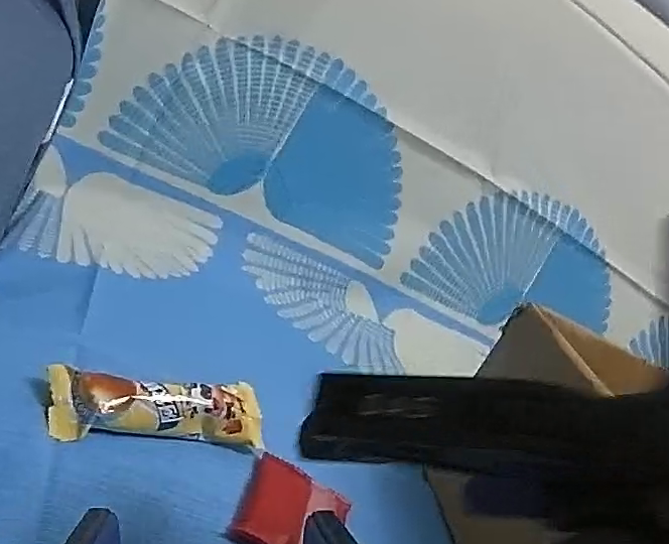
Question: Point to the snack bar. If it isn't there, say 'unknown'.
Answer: (154,403)

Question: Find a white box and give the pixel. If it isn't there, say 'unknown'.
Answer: unknown

